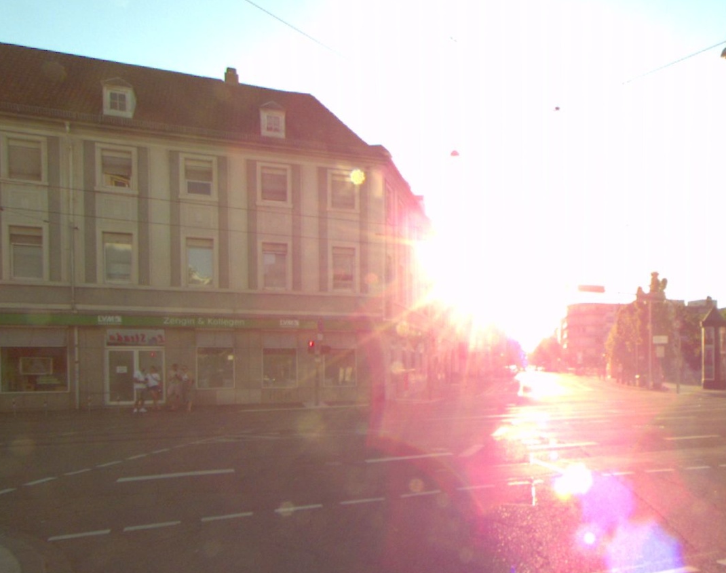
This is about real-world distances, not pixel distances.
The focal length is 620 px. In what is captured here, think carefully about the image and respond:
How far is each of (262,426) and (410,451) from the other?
711 cm

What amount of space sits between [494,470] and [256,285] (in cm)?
2086

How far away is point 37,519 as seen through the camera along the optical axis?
27.0 feet

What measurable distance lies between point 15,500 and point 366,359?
20400mm

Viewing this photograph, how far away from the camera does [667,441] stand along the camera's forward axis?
11.7 meters

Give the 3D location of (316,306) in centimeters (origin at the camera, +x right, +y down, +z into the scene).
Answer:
(-170, 96, 2925)

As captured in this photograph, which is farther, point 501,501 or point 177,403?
point 177,403

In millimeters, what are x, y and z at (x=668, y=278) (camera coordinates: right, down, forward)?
(21925, -971, 41054)

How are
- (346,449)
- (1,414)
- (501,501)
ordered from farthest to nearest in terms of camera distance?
(1,414), (346,449), (501,501)

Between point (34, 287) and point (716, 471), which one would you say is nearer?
point (716, 471)

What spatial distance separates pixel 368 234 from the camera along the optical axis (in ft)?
98.3

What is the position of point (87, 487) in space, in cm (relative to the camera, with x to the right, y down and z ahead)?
(-376, 294, 991)

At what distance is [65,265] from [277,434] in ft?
51.5

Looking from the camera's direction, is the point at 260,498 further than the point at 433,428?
No

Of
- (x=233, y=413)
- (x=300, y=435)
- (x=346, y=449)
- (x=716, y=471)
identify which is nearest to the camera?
(x=716, y=471)

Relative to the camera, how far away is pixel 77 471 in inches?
452

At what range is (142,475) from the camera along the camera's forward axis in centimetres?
1083

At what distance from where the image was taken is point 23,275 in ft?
92.1

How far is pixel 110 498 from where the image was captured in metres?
9.13

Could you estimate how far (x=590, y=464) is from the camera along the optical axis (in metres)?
9.33

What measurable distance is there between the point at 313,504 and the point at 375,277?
72.7 feet

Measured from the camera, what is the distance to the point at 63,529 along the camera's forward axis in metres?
7.70

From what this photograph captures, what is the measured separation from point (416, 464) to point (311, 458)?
7.14 ft
